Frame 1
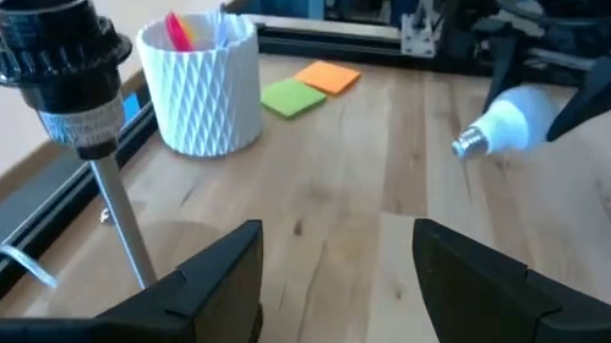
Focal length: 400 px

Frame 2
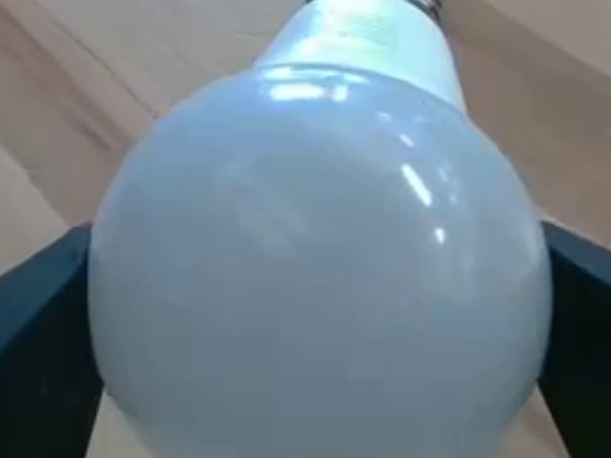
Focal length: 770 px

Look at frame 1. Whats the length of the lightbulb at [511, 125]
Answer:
about 7.6cm
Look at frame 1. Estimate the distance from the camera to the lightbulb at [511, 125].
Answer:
about 34.1cm
